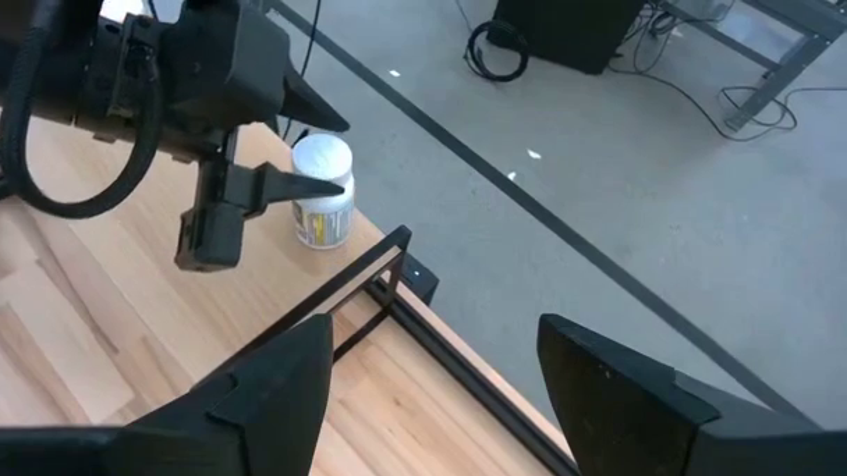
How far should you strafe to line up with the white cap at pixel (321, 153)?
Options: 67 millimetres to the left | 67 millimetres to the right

67 millimetres to the left

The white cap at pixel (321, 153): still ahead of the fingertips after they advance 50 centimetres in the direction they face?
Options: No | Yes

No

